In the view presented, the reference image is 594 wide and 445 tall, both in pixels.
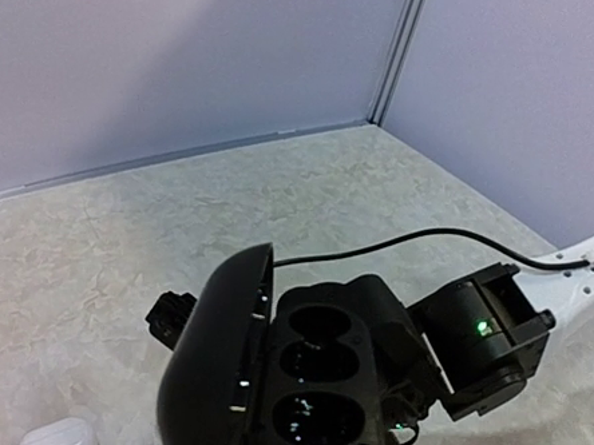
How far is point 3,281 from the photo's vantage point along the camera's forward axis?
42.0 centimetres

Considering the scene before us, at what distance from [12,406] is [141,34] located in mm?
483

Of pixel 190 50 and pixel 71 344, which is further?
pixel 190 50

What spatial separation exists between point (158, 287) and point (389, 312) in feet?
1.06

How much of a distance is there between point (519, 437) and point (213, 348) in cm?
46.5

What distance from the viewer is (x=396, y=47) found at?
0.96m

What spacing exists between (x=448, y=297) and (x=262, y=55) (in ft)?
1.91

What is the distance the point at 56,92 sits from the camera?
20.74 inches

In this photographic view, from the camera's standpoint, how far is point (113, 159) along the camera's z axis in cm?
65.4

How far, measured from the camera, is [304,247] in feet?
1.94

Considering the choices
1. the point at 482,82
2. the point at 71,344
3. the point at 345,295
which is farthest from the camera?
the point at 482,82

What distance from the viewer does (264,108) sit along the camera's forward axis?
2.663ft

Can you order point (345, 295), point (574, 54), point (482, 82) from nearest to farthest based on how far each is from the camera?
point (345, 295)
point (574, 54)
point (482, 82)

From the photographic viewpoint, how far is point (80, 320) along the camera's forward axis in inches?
16.28

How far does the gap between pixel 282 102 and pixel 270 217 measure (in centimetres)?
30.0

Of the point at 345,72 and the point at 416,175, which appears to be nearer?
the point at 416,175

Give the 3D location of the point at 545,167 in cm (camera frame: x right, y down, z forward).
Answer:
(48.6, -10.7, 79.9)

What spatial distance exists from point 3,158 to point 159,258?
26.8 cm

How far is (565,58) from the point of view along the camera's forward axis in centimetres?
71.0

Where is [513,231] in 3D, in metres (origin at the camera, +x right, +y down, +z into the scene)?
(0.392, 0.018, 0.765)

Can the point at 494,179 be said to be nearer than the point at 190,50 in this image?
No

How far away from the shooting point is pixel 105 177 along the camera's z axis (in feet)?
1.99

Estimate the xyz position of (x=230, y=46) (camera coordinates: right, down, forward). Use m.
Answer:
(-0.106, -0.278, 0.677)
